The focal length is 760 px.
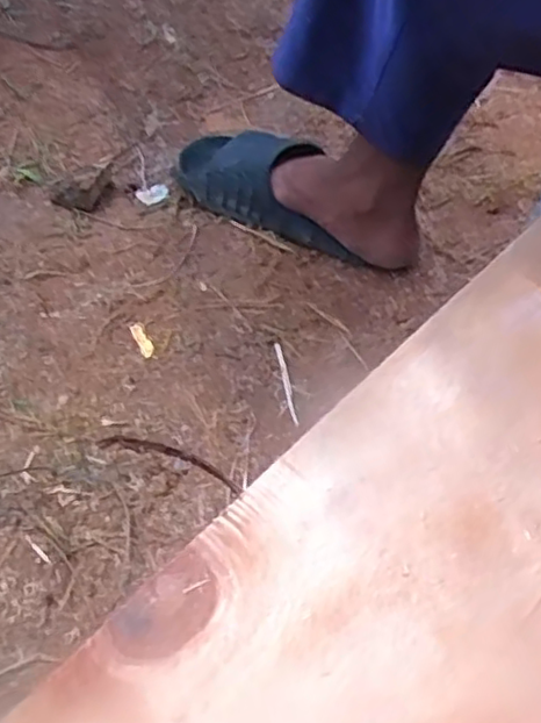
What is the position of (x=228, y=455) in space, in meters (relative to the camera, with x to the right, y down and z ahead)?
(-0.038, 0.083, 0.672)

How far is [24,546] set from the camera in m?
0.614

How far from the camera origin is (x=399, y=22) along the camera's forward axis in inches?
21.18

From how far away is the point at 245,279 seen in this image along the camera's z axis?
31.63 inches

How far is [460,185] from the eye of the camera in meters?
0.903

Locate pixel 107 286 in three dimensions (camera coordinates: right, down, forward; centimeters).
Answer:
(-17.7, -8.1, 81.7)

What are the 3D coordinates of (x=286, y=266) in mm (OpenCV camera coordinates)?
(16, -101, 813)

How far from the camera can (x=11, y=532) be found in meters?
0.621

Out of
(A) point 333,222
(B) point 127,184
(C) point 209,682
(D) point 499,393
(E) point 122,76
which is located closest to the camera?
(C) point 209,682

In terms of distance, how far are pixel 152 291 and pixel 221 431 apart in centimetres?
19.3

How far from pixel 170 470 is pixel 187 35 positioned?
0.726 meters

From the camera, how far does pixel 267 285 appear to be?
0.797 m

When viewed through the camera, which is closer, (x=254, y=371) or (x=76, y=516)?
(x=76, y=516)

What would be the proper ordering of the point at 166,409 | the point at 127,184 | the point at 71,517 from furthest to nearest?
the point at 127,184, the point at 166,409, the point at 71,517

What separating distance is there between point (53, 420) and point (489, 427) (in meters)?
0.413

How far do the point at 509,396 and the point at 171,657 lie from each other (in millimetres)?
239

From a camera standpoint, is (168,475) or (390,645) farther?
(168,475)

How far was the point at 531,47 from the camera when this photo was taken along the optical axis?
0.484 m

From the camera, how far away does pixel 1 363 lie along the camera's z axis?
29.11 inches

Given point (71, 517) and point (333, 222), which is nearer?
point (71, 517)

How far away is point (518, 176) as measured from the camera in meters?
0.909

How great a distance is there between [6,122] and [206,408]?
20.93 inches

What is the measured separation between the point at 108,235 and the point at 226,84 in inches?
12.35
